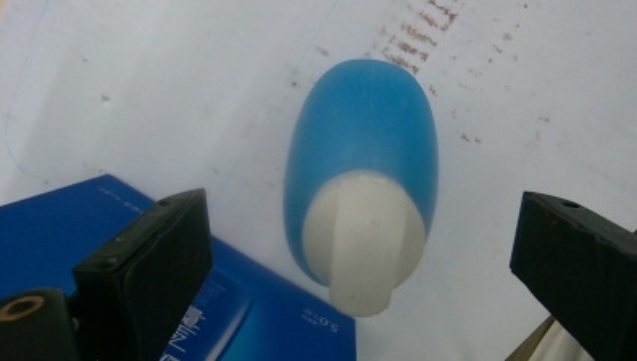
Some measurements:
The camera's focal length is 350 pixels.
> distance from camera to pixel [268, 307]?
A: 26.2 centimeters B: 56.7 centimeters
A
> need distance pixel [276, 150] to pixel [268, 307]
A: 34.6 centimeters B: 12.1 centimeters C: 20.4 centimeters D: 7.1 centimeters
B
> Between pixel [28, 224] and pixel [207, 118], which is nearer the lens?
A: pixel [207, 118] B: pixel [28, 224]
B
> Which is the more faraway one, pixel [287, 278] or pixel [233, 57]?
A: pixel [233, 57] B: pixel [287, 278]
B
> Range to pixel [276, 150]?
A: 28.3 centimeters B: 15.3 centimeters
A
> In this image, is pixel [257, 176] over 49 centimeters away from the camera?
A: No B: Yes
A
